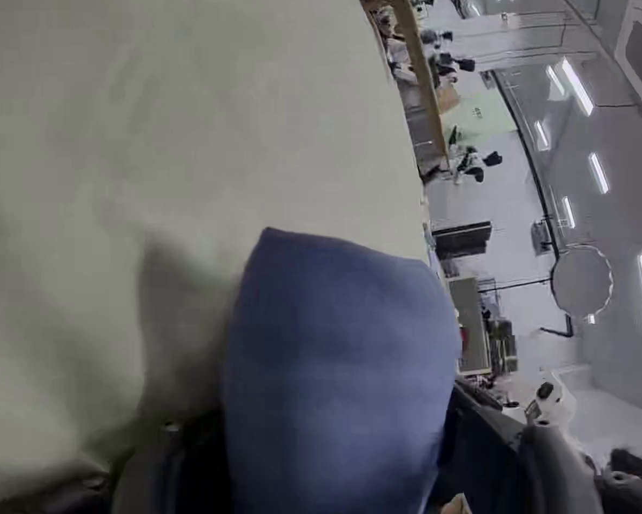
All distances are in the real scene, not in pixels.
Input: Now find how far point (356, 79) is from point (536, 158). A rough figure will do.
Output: About 6.7 meters, straight-line.
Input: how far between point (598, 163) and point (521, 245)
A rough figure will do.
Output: I get 2.3 meters.
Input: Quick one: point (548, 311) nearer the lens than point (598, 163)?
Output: no
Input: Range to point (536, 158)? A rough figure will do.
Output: Looks like 5.1 meters.
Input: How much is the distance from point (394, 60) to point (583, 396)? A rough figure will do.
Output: Roughly 6.7 meters in a straight line.
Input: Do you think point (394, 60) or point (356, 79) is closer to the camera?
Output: Point (356, 79) is nearer the lens.
